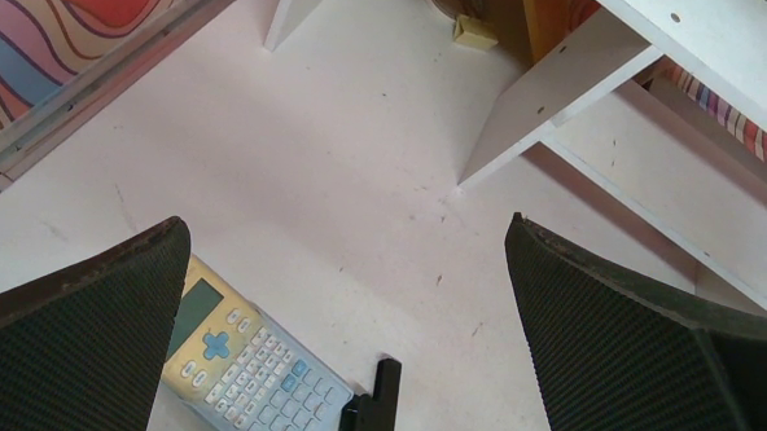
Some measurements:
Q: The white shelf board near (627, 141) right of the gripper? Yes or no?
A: Yes.
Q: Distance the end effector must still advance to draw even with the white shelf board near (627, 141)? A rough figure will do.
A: About 235mm.
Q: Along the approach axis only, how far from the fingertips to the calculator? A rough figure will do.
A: About 33mm.
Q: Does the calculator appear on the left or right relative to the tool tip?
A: Left.
